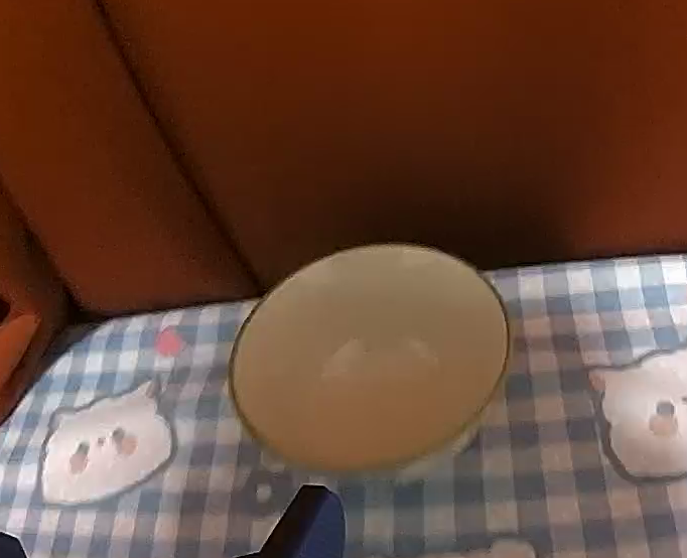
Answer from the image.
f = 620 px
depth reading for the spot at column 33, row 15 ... 246mm
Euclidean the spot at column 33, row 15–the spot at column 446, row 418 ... 274mm
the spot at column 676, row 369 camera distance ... 297mm
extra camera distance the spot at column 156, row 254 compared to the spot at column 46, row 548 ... 62mm
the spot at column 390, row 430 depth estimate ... 285mm
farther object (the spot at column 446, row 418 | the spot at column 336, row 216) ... The spot at column 336, row 216
